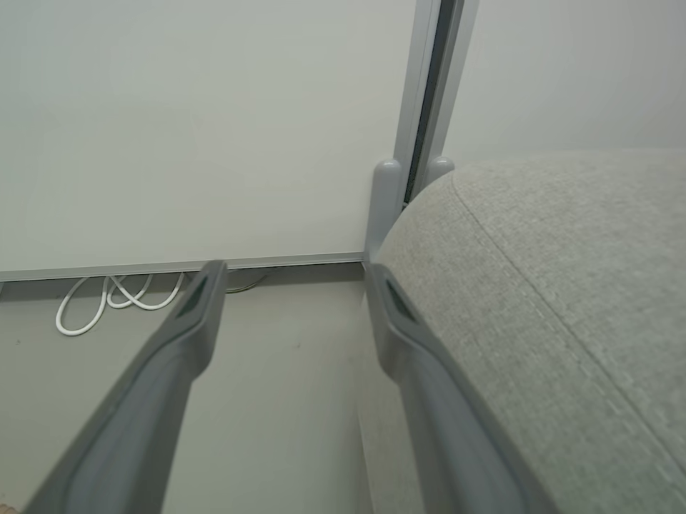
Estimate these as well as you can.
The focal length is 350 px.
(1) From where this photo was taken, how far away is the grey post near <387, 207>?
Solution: About 550 mm from the camera.
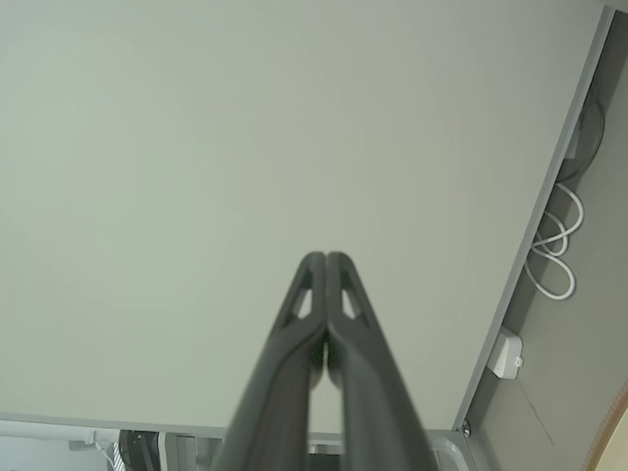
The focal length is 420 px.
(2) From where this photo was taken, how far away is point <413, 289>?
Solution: About 765 mm from the camera.
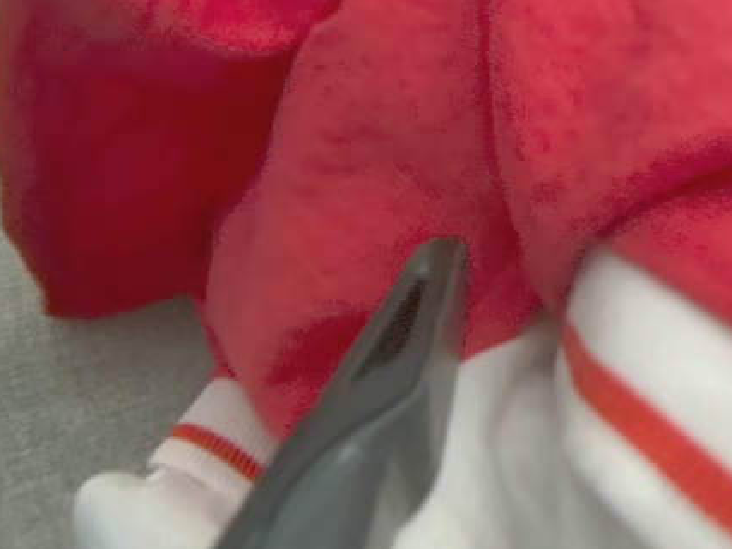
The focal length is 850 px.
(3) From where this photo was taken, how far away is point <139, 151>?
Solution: About 146 mm from the camera.
